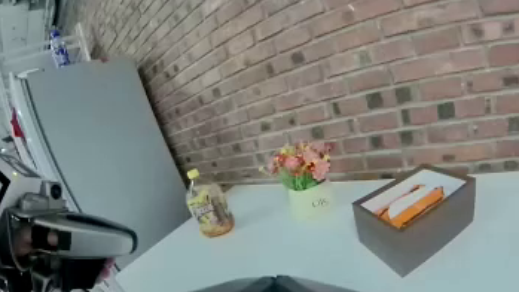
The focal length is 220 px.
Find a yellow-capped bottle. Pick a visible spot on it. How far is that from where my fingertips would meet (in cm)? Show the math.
Where the fingertips would meet: pixel (266, 273), depth ≈ 10.7 cm
Yellow-capped bottle: pixel (208, 206), depth ≈ 59.9 cm
Ahead = object depth - fingertip depth = 59.9 - 10.7 = 49.2 cm
Right of the fingertips ≈ -19.2 cm
Down from the fingertips ≈ 5.2 cm
Straight-line distance = √(ahead² + right² + down²) = √(49.2² + (-19.2)² + 5.2²) = 53.1 cm
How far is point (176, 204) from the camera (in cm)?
107.6
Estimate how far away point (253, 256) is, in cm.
50.2
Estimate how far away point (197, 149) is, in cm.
105.7
